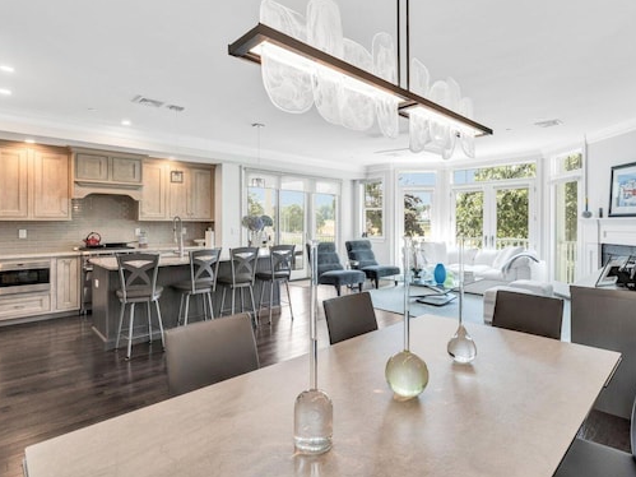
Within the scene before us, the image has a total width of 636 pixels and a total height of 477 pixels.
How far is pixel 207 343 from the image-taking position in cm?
168

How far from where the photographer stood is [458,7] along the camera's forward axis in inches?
94.4

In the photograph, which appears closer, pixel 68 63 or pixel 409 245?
pixel 409 245

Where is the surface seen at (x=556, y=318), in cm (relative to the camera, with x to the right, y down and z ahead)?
(130, 43, 207)

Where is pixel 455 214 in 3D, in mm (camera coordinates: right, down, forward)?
(3037, -525, 8398)

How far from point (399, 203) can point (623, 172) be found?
169 inches

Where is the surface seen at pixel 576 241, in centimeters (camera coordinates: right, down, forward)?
(432, 5, 630)

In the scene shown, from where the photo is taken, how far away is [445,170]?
8.44m

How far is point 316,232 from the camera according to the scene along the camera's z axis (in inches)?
346

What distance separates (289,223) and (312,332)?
23.6 feet

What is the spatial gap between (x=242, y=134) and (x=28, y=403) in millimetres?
4280

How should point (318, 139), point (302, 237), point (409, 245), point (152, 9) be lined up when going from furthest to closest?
point (302, 237) → point (318, 139) → point (152, 9) → point (409, 245)

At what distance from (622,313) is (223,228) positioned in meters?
5.77

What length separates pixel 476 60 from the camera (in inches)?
125

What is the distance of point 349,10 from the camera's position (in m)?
2.48

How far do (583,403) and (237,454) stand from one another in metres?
1.09

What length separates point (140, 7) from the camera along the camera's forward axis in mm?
2494

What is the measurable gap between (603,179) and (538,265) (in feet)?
5.42

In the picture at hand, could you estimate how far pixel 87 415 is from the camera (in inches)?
106

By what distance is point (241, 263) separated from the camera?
4.74 m

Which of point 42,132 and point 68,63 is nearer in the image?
point 68,63

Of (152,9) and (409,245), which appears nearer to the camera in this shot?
(409,245)

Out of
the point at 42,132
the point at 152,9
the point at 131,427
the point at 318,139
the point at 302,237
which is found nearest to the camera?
the point at 131,427
